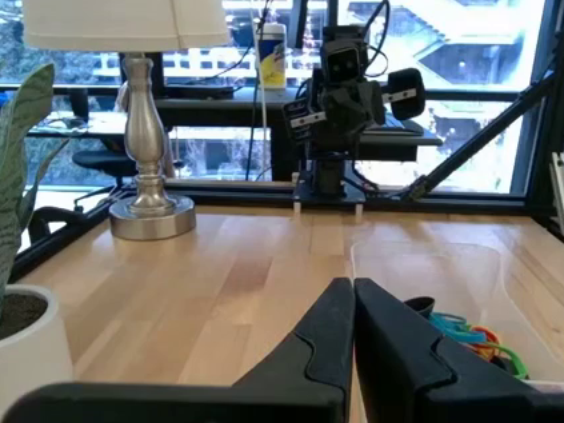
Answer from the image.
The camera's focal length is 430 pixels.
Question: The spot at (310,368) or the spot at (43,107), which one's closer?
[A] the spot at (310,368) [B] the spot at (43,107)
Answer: A

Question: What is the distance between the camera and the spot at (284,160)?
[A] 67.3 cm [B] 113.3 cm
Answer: B

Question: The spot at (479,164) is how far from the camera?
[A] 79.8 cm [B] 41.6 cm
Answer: A

